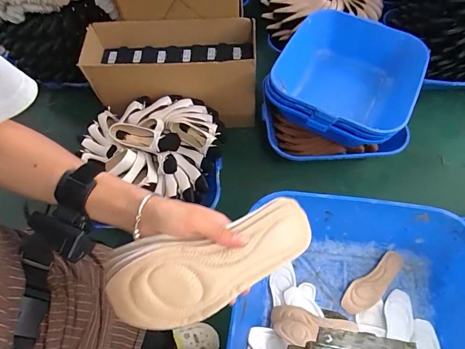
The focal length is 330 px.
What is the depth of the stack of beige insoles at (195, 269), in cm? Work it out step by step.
Opposite edges: (108, 299), (311, 237)
Physical span ≈ 21.5 cm
Span in pixels = √((311 − 108)² + (299 − 237)²) = 212 px
Depth = focal length × physical span / span in pixels = 330 × 21.5 / 212 = 33.5 cm
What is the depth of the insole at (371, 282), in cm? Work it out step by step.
Opposite edges: (343, 309), (402, 257)
Physical span ≈ 21.3 cm
Span in pixels = √((402 − 343)² + (309 − 257)²) = 79 px
Depth = focal length × physical span / span in pixels = 330 × 21.3 / 79 = 89.0 cm
